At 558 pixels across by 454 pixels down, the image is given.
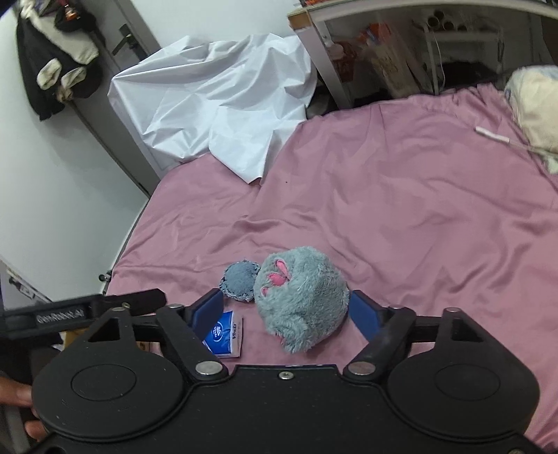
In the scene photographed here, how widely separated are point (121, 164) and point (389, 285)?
170.5 centimetres

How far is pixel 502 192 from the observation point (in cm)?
24.1

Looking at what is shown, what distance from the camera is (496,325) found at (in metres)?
0.168

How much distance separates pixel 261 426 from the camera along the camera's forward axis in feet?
0.129

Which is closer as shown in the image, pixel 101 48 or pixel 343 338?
pixel 343 338

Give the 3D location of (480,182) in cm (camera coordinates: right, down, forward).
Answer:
(25.5, -6.3, 26.7)

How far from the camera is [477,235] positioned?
0.228 metres

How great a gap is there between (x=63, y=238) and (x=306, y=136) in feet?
4.490

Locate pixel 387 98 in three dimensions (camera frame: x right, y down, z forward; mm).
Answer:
(375, -484, 821)

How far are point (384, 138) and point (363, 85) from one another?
535 mm

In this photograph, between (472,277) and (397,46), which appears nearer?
(472,277)

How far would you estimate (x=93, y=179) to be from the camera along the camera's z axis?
121.5 centimetres

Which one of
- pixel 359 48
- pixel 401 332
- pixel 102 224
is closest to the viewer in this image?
pixel 401 332

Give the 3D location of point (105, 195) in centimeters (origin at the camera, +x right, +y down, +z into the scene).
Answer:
(-108.9, -20.9, 129.7)

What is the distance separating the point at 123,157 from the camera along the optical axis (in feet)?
4.419

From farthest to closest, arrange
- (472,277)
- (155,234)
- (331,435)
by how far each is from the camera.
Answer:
(155,234)
(472,277)
(331,435)

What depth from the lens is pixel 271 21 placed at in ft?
2.274

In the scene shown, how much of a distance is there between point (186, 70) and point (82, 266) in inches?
46.06

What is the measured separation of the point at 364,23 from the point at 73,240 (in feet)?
5.382

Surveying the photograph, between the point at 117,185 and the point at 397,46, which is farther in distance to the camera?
the point at 117,185

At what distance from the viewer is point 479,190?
0.261 meters

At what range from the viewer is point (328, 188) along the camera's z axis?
352 millimetres

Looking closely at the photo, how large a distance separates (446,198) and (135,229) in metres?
0.638
